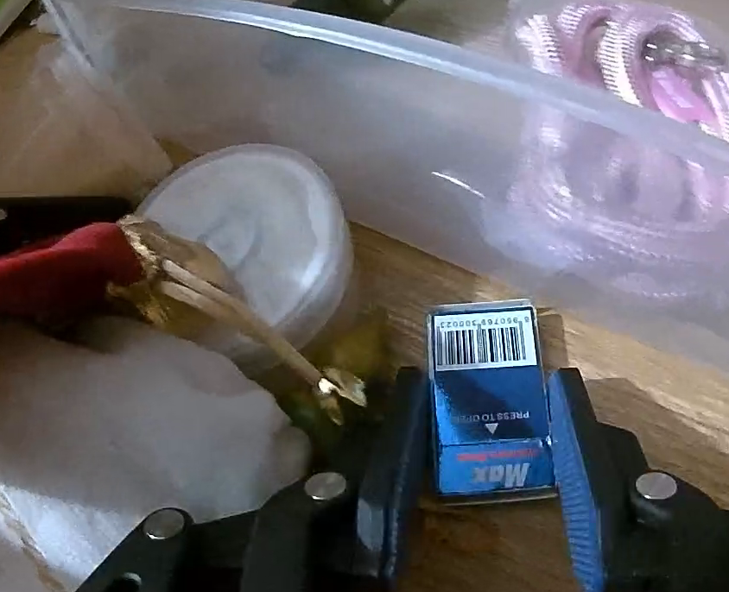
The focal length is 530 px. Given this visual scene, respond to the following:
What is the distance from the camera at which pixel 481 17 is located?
0.655ft

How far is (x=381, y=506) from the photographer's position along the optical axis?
7.5 centimetres

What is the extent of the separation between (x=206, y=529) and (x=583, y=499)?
0.06 m

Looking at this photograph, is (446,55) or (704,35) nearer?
(446,55)

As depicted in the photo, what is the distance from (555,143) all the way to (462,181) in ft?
0.10

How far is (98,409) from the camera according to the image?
0.275ft

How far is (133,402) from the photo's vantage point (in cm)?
8.8

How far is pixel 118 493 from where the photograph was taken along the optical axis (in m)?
0.08

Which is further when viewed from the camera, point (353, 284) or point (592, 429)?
point (353, 284)

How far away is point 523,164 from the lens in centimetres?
9.1

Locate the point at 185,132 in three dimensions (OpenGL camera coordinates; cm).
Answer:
(-6.6, 5.5, -17.6)

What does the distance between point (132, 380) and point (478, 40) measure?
0.18 metres

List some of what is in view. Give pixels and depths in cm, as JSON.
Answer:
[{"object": "small blue Max box", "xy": [489, 406], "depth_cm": 11.6}, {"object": "white round jar", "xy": [260, 224], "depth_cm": 12.9}, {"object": "bin", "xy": [580, 233], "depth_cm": 10.0}]

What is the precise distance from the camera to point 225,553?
7.4cm

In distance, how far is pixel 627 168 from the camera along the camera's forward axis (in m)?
0.08

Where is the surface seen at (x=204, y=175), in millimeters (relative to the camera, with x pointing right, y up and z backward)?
(-46, 32, -141)

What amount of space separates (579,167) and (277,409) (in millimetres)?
73
